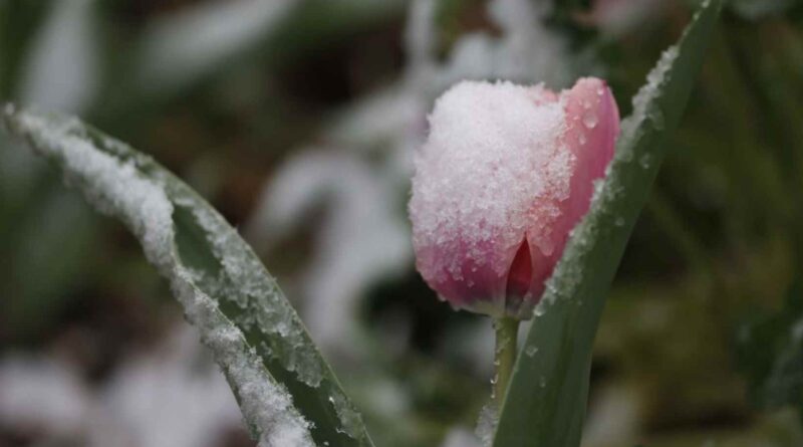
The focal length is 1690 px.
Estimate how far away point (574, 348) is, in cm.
34.4
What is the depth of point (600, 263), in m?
0.334
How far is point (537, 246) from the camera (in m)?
0.356
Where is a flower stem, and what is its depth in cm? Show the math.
Position in the image: (504, 356)
Edge pixels: (499, 408), (508, 317)
Size in pixels = √((508 − 499)² + (408 − 317)²) = 91 px
Actual size ≈ 2.0 cm
Depth = focal length × actual size / size in pixels = 1690 × 2.0 / 91 = 37.1 cm
